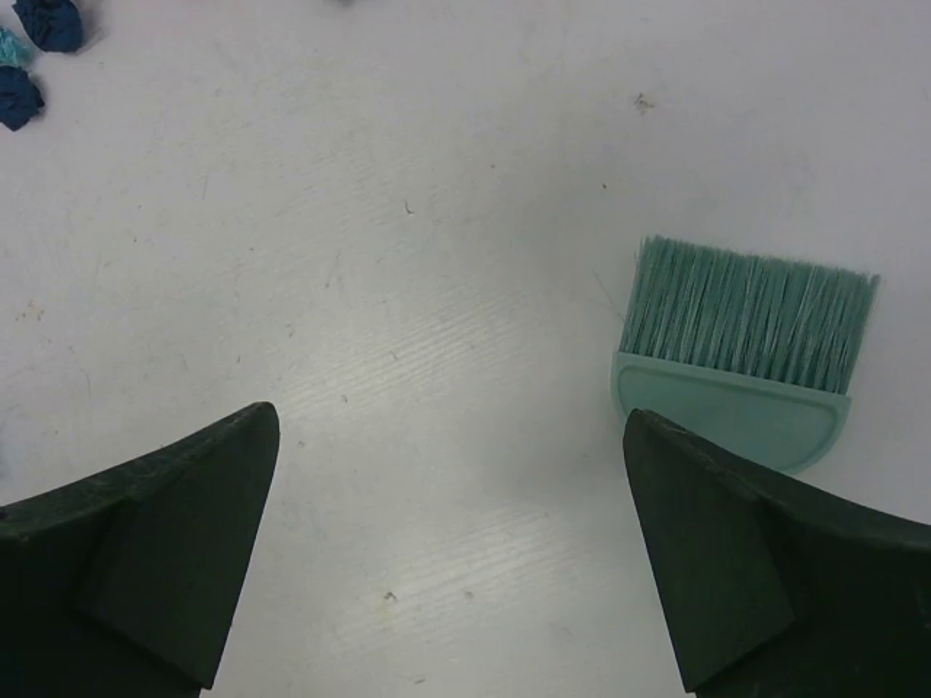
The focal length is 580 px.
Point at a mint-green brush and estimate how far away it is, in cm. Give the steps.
Location: (742, 342)
Edges: (625, 326), (850, 378)
Size in pixels = sqrt((850 - 625)^2 + (378 - 326)^2) = 231 px
Physical size ≈ 11.8 cm
Distance from the camera = focal length * physical size / size in pixels = 580 * 11.8 / 231 = 29.6 cm
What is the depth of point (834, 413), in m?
0.294
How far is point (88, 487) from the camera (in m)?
0.089
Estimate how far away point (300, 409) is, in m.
0.338
